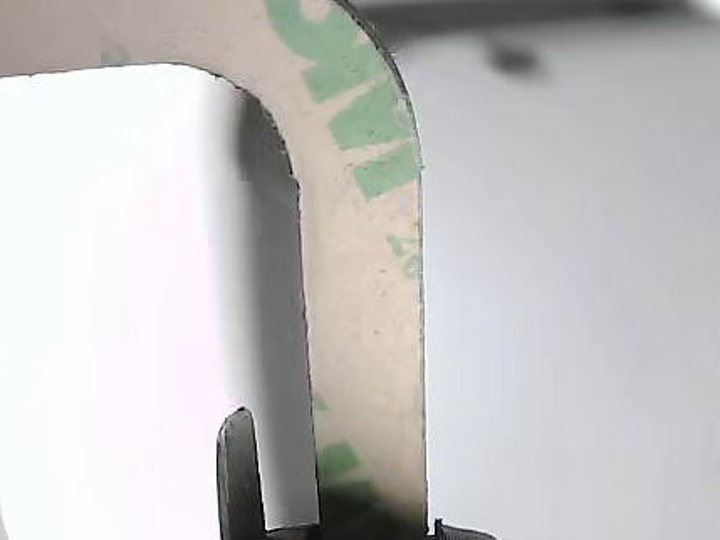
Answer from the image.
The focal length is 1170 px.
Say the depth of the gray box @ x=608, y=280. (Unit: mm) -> Roughly 326 mm.
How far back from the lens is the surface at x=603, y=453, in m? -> Roughly 0.350 m.
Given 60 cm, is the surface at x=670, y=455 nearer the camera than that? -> Yes.
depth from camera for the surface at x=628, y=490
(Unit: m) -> Roughly 0.362 m.
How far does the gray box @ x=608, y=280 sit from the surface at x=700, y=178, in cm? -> Roughly 4.3 cm.
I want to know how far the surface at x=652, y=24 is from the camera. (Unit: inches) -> Roughly 11.9 in.
